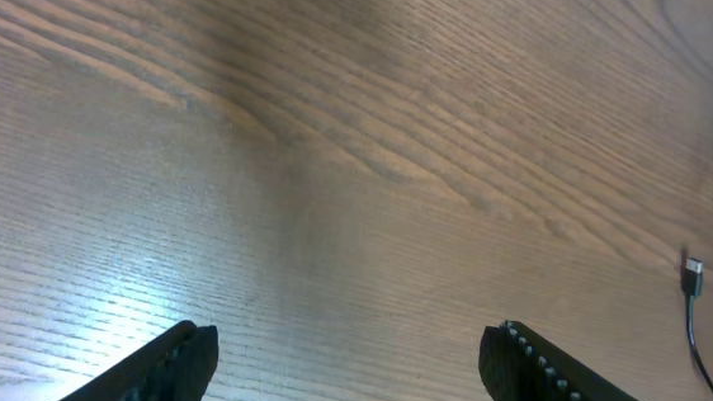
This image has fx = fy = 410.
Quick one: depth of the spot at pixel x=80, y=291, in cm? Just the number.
24.7
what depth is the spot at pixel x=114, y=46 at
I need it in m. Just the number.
0.242
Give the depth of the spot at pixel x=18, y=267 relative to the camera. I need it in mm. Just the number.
235
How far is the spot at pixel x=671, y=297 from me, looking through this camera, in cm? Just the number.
42.5
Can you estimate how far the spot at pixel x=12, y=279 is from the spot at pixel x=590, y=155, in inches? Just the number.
17.4
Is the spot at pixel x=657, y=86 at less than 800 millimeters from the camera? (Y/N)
Y
